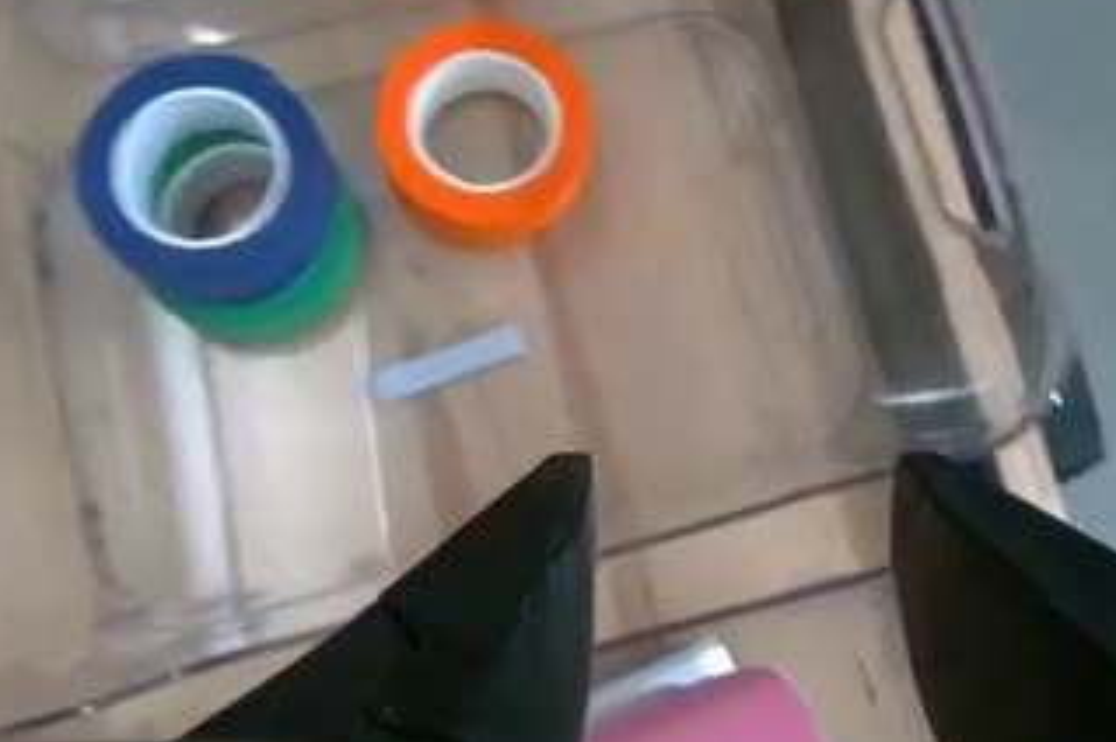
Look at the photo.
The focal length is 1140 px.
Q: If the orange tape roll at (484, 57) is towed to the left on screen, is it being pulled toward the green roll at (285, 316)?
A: Yes
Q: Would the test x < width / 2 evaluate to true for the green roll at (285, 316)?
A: Yes
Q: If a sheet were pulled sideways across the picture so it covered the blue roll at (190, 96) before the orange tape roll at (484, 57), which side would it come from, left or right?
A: Left
